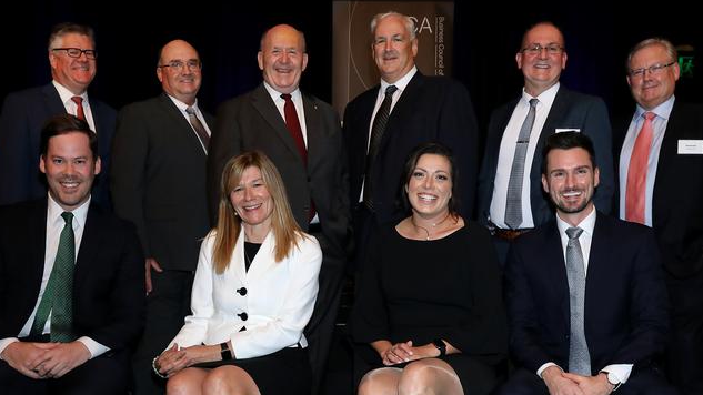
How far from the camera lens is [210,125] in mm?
4314

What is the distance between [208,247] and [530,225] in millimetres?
1471

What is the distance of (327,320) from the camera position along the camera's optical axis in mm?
3745

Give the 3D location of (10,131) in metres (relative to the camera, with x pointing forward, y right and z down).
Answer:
(3.77, -1.60, -0.31)

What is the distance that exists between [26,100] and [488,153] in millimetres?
2227

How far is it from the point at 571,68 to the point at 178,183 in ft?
16.3

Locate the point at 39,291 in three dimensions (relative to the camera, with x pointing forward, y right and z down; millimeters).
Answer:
(3018, -1172, 352)

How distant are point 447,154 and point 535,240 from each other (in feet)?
1.61

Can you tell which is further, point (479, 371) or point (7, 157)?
point (7, 157)

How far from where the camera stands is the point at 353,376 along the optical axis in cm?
318

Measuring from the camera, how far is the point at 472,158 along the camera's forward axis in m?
3.68

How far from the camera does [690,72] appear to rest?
8.30 metres

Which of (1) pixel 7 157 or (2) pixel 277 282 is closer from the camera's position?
(2) pixel 277 282

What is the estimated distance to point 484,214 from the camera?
3882 mm

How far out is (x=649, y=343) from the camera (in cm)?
288

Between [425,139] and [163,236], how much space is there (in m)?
1.36

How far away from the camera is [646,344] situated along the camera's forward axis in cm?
287

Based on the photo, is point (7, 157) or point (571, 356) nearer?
point (571, 356)

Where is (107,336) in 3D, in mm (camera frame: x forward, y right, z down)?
(3002, -913, 521)

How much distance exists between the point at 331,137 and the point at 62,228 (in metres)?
1.32

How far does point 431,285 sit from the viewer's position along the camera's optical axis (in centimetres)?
313
